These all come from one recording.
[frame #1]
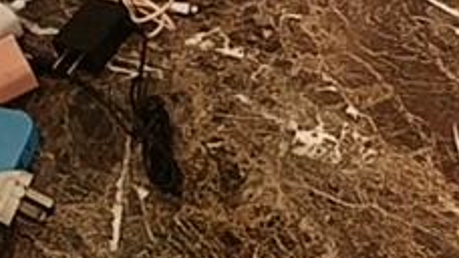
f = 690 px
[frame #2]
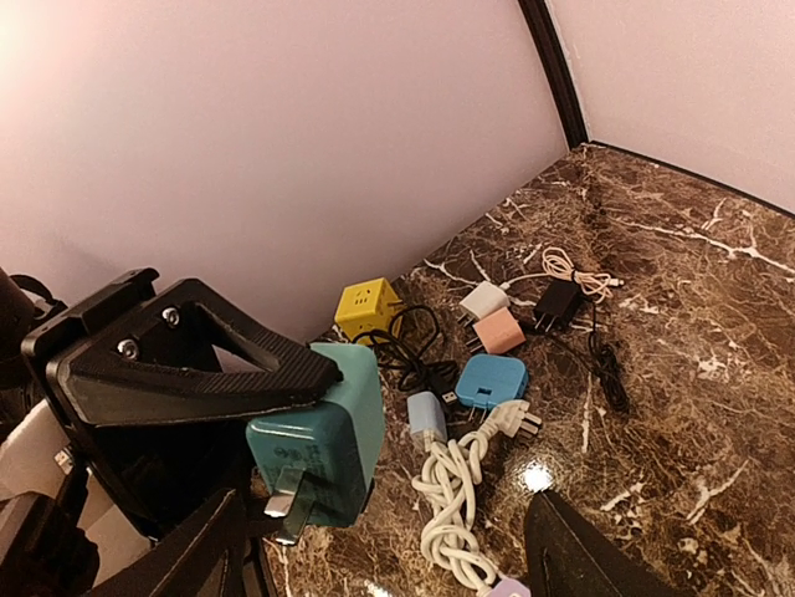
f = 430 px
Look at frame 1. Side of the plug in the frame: left.
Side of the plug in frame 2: right.
